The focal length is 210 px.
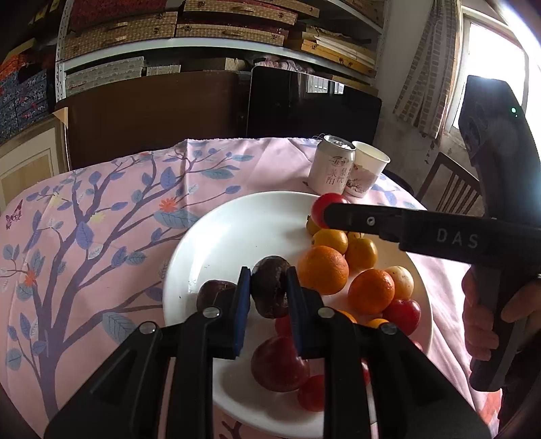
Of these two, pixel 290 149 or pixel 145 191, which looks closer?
pixel 145 191

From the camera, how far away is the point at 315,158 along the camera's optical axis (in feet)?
1.027

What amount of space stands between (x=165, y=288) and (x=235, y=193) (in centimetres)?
18.5

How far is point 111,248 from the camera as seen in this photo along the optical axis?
0.188 metres

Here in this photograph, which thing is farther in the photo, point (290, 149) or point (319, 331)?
point (290, 149)

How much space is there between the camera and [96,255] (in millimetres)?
174

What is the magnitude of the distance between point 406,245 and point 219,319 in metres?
0.085

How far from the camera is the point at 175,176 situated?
298 mm

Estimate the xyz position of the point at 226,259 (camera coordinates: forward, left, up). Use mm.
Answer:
(199, 40, -36)

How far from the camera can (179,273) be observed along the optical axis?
0.155 meters

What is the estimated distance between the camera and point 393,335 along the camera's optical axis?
60 mm

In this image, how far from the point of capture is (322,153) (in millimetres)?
297

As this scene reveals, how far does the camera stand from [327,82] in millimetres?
907

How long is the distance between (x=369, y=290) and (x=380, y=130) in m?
1.548

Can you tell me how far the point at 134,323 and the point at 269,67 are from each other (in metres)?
1.015

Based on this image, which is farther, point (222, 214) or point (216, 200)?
point (216, 200)

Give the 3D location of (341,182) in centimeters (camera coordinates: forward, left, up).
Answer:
(31.4, -11.8, 6.3)

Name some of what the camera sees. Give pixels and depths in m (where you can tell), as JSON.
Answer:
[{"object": "dark red plum", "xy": [279, 363], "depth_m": 0.104}, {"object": "white plate", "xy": [237, 232], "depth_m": 0.221}, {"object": "wooden chair", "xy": [450, 188]}, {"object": "wrinkled dark purple fruit", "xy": [271, 292], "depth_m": 0.116}]
